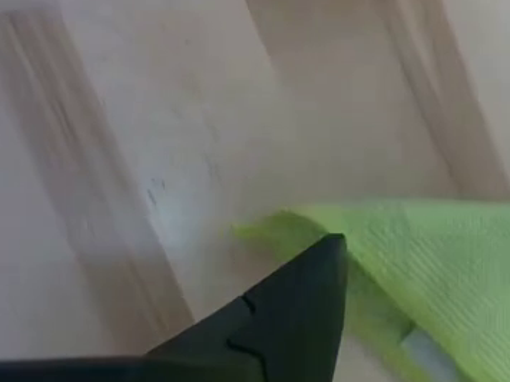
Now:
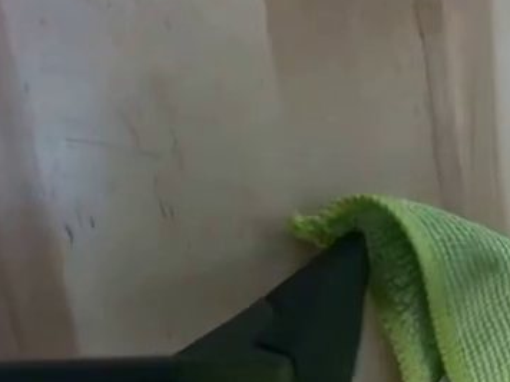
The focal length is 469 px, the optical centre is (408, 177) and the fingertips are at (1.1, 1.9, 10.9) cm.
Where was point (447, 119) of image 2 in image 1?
[414, 60]
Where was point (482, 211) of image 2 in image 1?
[473, 150]
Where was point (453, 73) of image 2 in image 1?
[411, 27]
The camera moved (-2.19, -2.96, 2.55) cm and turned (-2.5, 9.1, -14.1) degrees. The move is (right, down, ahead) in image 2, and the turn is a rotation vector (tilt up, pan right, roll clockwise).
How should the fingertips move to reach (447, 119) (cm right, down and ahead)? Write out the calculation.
Match in image 1: (414, 60)
Lens distortion: small
Corrected for the turn = (414, 60) rotated by (2.5, -9.1, 14.1) degrees = (371, 33)
Parallax in y = 33 - 119 = -86 px
Pixels from centre = 33 - 177 = -144 px
Depth = (focal length · move down - pixels from centre · move ahead) / parallax = (469 · (-2.96) - (-144) · 2.55) / (-86) = (-1388.24 - (-367.2)) / (-86) = -1021.04 / (-86) = 11.9 cm
Right of the camera = (x - centre x) · depth / focal length = (447 - 408) · 11.9 / 469 = 1.0 cm
Down from the camera = (y - centre y) · depth / focal length = (119 - 177) · 11.9 / 469 = -1.5 cm
Offset = (right, down, depth) - fingertips = (1.0, -1.5, 11.9) - (1.1, 1.9, 10.9) = (-0.1, -3.4, 1.0) cm
Between the fingers? no
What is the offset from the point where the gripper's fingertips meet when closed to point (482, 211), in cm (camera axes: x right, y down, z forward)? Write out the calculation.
Match in image 1: (473, 150)
Lens distortion: small
Corrected for the turn = (473, 150) rotated by (2.5, -9.1, 14.1) degrees = (406, 137)
Parallax in x = 406 - 482 = -76 px
Pixels from centre = 406 - 408 = -2 px
Depth = (focal length · move right - pixels from centre · move ahead) / parallax = (469 · (-2.19) - (-2) · 2.55) / (-76) = (-1027.11 - (-5.1)) / (-76) = -1022.01 / (-76) = 13.4 cm
Right of the camera = (x - centre x) · depth / focal length = (482 - 408) · 13.4 / 469 = 2.1 cm
Down from the camera = (y - centre y) · depth / focal length = (211 - 177) · 13.4 / 469 = 1.0 cm
Offset = (right, down, depth) - fingertips = (2.1, 1.0, 13.4) - (1.1, 1.9, 10.9) = (1.0, -0.9, 2.5) cm
Between the fingers? no
